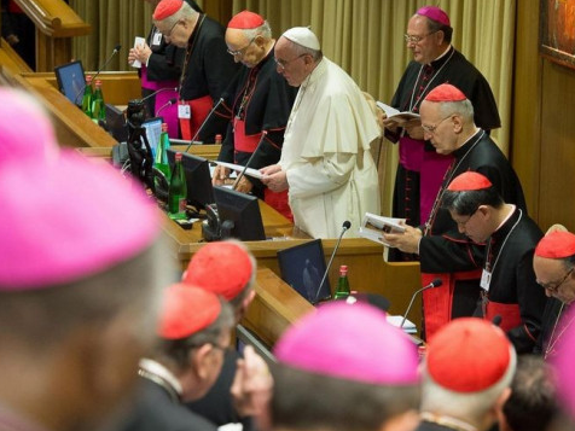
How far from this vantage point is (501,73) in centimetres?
1628

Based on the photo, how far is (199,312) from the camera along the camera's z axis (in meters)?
5.96

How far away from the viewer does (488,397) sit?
5.57 metres

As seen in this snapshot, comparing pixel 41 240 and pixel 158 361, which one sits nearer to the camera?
pixel 41 240

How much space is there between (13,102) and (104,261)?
3.33 ft

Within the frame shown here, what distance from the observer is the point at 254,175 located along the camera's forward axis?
14.3m

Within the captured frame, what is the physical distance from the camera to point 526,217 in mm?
11364

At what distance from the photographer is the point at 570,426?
2.04 metres

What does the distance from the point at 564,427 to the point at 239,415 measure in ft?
15.0

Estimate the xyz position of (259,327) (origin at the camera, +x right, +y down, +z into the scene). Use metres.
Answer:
(-0.10, 0.39, 10.23)

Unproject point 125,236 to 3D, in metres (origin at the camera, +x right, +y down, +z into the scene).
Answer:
(-0.12, 0.02, 2.16)

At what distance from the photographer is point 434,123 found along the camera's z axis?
12.6 m

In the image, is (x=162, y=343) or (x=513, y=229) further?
(x=513, y=229)

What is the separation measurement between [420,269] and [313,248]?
2.37ft

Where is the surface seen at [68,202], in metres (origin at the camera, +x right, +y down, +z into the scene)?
(-0.16, -0.01, 2.17)

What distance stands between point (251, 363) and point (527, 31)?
32.8ft

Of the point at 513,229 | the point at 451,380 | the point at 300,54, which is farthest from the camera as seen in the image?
the point at 300,54

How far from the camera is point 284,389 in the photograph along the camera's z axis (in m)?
3.08

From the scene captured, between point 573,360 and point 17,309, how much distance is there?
15.9 inches

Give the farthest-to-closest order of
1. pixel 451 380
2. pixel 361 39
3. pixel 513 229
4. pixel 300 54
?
pixel 361 39 → pixel 300 54 → pixel 513 229 → pixel 451 380

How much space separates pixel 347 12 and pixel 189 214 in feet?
21.4

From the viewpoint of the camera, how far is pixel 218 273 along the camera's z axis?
722 cm

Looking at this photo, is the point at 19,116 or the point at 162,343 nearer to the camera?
the point at 19,116
